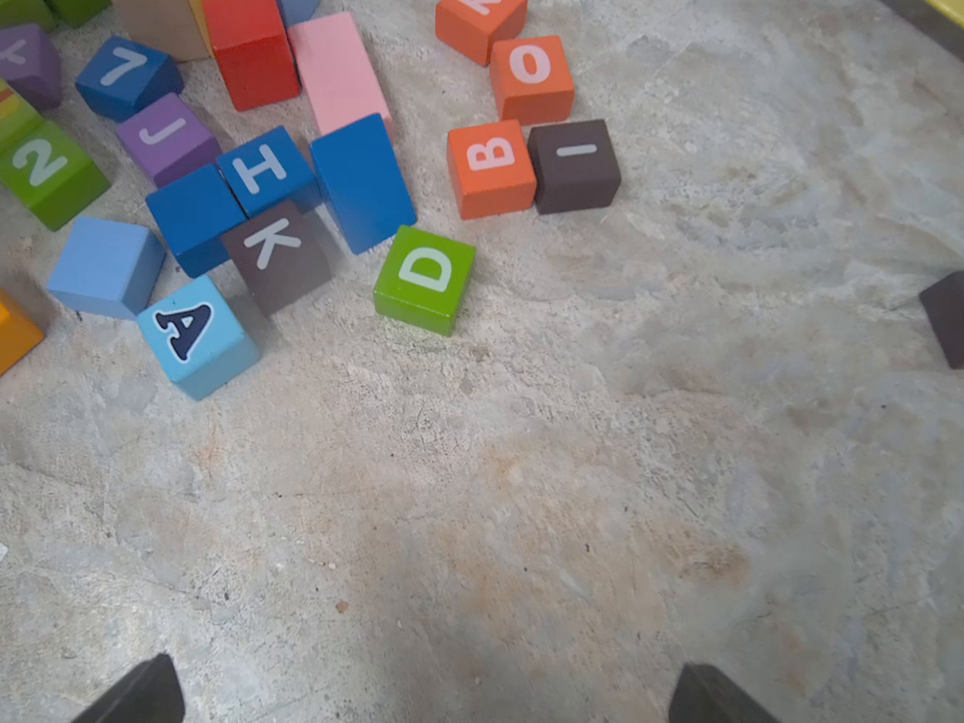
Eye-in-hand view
[INFO] the green block at (x=426, y=265) span across: 3 centimeters
[INFO] the blue block at (x=365, y=192) depth estimate: 20 centimeters
